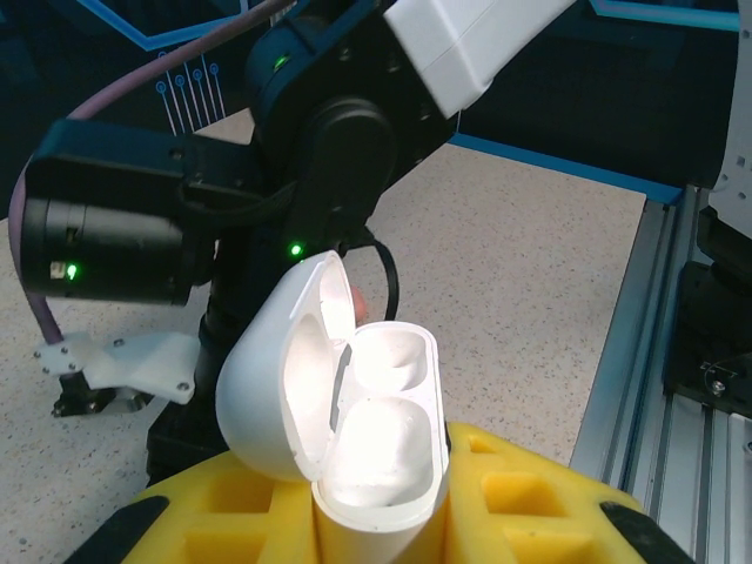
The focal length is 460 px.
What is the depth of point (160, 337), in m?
0.252
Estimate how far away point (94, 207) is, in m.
0.165
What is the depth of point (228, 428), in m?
0.061
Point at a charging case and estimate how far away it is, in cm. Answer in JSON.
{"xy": [330, 404], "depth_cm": 7.9}
